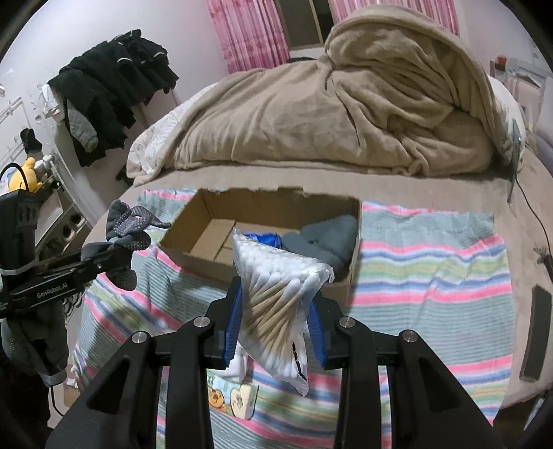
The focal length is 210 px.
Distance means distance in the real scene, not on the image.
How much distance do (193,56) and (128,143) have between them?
141.5 cm

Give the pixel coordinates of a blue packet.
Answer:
(266, 238)

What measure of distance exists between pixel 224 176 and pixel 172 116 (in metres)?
0.409

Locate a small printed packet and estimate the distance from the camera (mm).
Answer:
[231, 397], 176 mm

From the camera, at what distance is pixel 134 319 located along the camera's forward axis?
0.829 ft

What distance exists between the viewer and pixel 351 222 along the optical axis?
0.234m

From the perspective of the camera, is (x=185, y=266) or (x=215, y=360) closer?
(x=215, y=360)

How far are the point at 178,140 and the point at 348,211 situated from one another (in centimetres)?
61.3

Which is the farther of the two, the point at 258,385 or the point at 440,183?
the point at 440,183

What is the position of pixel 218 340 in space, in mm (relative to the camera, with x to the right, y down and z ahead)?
(-20, 41, 68)

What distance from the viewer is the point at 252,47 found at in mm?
2052

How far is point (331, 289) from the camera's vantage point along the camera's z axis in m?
0.180

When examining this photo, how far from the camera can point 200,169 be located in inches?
24.56

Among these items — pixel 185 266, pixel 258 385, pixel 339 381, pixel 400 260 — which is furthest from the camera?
pixel 185 266

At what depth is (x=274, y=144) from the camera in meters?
0.488

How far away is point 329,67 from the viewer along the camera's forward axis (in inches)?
18.97

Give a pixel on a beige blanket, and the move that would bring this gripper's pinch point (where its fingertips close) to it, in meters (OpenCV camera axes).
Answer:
(328, 121), offset (0.119, -0.266, 0.284)

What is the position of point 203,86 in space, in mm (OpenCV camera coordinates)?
(-867, -1742, 2123)

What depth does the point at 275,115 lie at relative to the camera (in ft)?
1.509

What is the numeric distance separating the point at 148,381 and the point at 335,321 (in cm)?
7.3

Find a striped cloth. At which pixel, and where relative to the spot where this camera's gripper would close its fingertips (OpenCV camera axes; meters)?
[432,276], offset (0.194, 0.025, 0.074)

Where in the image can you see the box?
(193,256)
